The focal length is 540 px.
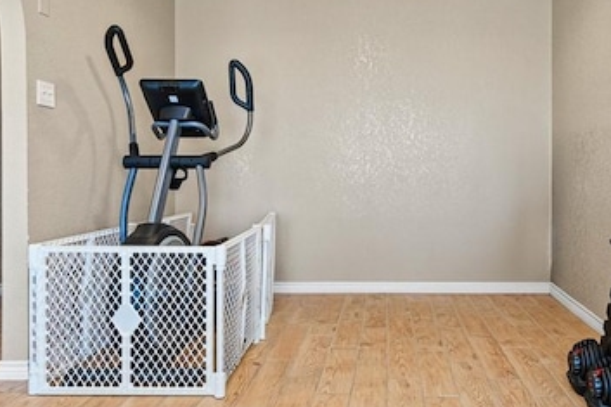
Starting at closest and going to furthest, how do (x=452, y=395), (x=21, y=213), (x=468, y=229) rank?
(x=452, y=395), (x=21, y=213), (x=468, y=229)

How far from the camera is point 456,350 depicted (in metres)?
2.86

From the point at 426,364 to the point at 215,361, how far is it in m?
1.02

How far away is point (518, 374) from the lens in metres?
2.49

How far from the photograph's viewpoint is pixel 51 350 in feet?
8.47

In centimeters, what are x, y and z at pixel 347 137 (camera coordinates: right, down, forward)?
(34, -52, 422)

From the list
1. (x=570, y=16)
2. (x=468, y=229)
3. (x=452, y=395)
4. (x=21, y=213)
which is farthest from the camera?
(x=468, y=229)

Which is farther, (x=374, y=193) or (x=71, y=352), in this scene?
(x=374, y=193)

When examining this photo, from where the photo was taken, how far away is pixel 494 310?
363cm

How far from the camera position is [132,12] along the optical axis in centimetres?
368

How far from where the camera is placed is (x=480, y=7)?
4.00m

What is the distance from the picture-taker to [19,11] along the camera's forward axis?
265 centimetres

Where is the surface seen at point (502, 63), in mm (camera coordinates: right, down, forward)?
(1536, -1089, 4006)

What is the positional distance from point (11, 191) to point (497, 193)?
3.15m

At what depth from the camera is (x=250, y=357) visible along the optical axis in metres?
2.91

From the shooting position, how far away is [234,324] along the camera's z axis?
2.71 m

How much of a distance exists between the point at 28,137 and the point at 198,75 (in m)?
1.87

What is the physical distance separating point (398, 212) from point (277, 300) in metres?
1.14

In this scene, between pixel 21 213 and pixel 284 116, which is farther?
pixel 284 116

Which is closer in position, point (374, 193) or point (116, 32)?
point (116, 32)

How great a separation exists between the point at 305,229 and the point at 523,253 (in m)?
1.72

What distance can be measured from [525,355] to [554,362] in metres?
0.16

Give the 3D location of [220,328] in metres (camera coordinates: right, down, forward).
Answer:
(-0.35, 0.53, 2.42)
